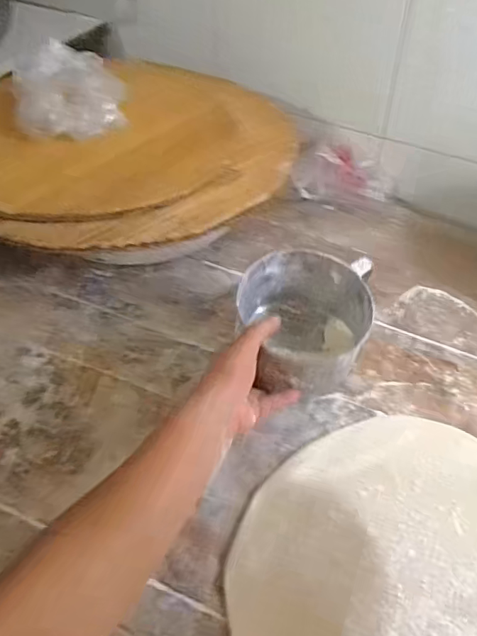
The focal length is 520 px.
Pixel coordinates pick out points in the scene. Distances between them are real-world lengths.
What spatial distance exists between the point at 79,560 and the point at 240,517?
18.6 cm

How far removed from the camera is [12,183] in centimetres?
57.3

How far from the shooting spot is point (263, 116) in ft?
2.482

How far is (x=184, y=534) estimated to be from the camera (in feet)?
1.626

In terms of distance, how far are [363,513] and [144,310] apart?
36.9cm

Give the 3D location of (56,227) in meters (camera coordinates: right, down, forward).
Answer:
(-0.184, -0.093, 0.562)

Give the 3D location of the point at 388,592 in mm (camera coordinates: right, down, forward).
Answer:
(135, 245, 446)

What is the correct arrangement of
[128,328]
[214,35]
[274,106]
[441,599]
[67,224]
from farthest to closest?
1. [214,35]
2. [274,106]
3. [128,328]
4. [67,224]
5. [441,599]

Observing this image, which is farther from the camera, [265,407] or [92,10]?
[92,10]

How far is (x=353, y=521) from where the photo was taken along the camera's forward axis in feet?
1.589

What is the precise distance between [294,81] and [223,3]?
0.535ft

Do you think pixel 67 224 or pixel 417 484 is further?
pixel 67 224

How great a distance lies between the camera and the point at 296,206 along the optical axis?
80.6 centimetres

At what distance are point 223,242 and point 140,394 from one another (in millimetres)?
288

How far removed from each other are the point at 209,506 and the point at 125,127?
44.4 cm

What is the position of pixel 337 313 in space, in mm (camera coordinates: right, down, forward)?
(122, -6, 612)

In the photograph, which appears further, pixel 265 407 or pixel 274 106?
pixel 274 106

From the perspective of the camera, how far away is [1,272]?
2.581 ft

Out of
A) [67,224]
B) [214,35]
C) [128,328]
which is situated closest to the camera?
[67,224]

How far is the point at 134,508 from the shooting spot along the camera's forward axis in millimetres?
377

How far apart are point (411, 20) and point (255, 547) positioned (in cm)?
75.5

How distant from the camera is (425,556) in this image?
0.462 meters

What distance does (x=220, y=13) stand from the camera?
0.853 m
